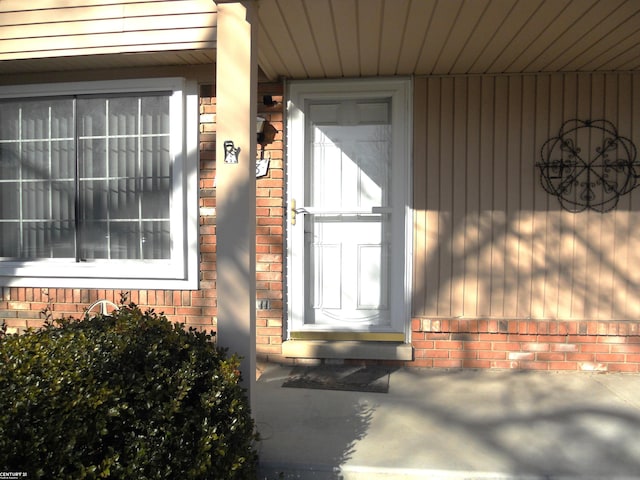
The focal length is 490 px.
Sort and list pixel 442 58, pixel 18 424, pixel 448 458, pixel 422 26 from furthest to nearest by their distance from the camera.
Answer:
pixel 442 58 > pixel 422 26 > pixel 448 458 > pixel 18 424

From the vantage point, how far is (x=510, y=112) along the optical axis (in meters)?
4.22

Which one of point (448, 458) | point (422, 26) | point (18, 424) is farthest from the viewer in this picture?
point (422, 26)

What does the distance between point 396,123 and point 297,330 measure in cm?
204

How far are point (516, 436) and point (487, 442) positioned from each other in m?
0.22

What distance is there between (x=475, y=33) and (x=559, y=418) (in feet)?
8.66

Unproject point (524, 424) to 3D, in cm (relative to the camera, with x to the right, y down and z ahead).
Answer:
(132, 119, 318)

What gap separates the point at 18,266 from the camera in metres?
4.51

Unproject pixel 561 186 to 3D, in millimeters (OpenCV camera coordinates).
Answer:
(2046, -453, 4176)

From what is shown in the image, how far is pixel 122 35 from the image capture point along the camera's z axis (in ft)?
11.4

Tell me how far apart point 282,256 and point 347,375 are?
1.17 meters

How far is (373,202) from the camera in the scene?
450 centimetres

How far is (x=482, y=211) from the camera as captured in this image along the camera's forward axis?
4.25 m

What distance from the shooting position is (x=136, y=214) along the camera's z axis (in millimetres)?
4430

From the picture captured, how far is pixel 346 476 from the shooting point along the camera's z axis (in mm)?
2680

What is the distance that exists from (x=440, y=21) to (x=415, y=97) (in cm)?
112

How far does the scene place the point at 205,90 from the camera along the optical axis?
169 inches

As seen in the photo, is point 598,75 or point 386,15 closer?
point 386,15

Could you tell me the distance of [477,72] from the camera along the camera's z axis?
4.17 metres

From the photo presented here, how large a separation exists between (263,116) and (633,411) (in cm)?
360

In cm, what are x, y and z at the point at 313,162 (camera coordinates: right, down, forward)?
(-6, -71, 454)

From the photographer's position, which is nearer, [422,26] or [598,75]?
[422,26]
